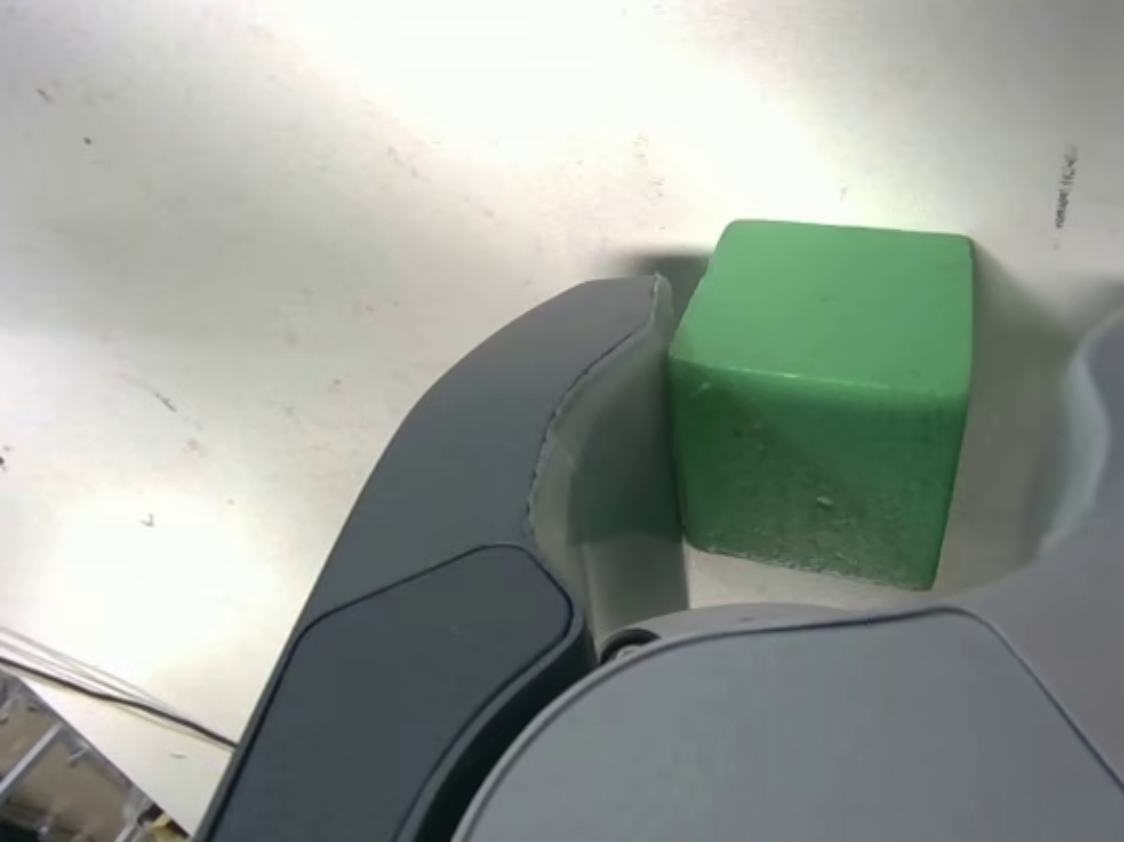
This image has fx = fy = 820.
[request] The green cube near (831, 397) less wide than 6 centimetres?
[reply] Yes.
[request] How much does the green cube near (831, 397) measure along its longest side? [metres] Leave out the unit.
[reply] 0.054
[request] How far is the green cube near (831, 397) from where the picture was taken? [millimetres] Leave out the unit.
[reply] 104
